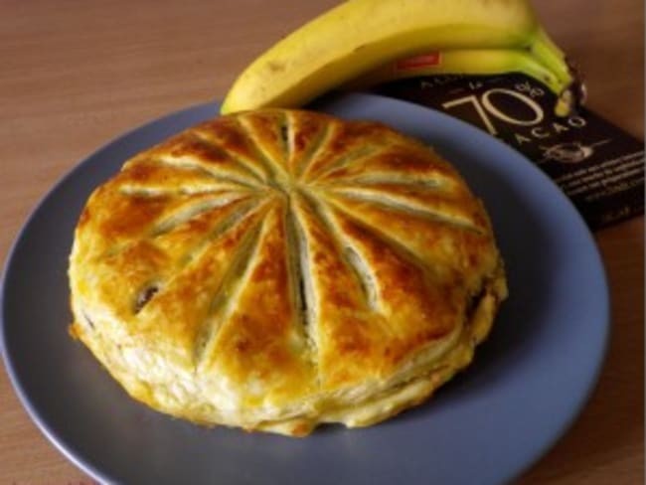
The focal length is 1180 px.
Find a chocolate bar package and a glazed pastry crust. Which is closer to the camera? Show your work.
Chocolate bar package: pixel (543, 137), depth ≈ 57.4 cm
Glazed pastry crust: pixel (283, 273), depth ≈ 45.3 cm
Comparison: 45.3 < 57.4
Closer: glazed pastry crust
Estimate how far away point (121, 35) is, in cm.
69.2
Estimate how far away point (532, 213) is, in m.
0.514
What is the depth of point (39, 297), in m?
0.485
